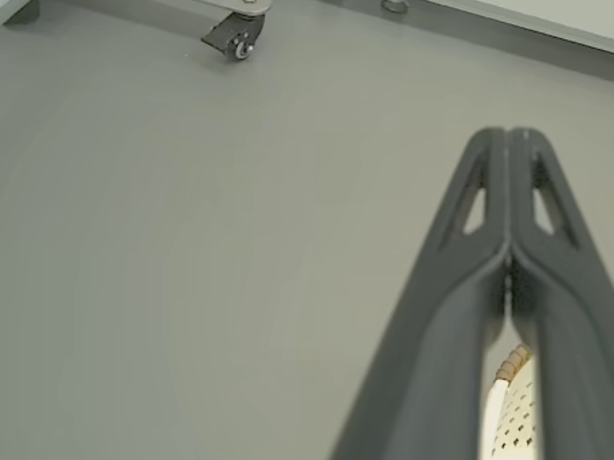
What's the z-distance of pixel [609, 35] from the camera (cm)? It's about 82 centimeters away.
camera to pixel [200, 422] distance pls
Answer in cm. Somewhere near 58 centimeters.
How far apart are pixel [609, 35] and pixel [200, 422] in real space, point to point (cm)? Best guess: 68 centimeters.
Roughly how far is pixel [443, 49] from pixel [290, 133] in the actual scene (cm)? Roughly 28 centimeters.
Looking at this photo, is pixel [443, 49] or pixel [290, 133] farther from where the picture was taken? Pixel [443, 49], I'd say.
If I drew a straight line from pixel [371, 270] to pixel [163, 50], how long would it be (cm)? Just about 39 centimeters.
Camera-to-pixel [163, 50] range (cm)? Looks like 85 centimeters.
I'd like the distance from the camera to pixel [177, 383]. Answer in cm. 60 centimeters or so.
